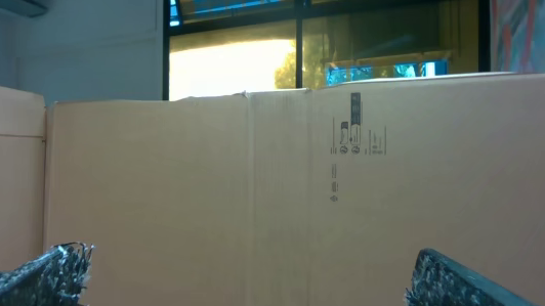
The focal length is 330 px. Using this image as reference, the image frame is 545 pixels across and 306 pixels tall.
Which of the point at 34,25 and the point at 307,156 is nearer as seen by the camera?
the point at 307,156

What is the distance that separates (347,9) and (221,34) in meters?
1.079

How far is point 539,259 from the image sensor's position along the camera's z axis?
59.1 cm

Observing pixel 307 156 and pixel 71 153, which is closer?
pixel 307 156

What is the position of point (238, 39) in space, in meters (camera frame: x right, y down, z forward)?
(-0.298, -0.984, 2.832)

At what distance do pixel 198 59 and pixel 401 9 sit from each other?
1.701 meters

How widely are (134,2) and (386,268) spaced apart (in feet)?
10.511

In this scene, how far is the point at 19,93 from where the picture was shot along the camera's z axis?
3.312 feet

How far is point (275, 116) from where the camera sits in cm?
74.4

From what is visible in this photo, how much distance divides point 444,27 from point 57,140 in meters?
2.425

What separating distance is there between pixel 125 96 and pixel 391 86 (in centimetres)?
289.9

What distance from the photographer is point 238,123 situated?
30.49 inches

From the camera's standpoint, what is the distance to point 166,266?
84.7cm

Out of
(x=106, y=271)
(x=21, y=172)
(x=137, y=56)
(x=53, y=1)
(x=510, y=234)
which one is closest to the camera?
(x=510, y=234)

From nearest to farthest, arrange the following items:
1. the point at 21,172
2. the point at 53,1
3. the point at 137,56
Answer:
the point at 21,172 → the point at 137,56 → the point at 53,1

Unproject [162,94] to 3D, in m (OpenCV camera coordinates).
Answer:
(-0.989, -0.524, 2.917)

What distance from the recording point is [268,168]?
75.1 centimetres

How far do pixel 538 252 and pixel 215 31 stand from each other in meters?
2.790

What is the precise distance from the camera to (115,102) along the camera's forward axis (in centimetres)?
91.1

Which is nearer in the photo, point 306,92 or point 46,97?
point 306,92

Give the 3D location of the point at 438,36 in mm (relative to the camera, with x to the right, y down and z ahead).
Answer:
(1151, -810, 2333)

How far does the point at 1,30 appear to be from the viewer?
3385mm

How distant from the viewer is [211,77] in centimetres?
292.0
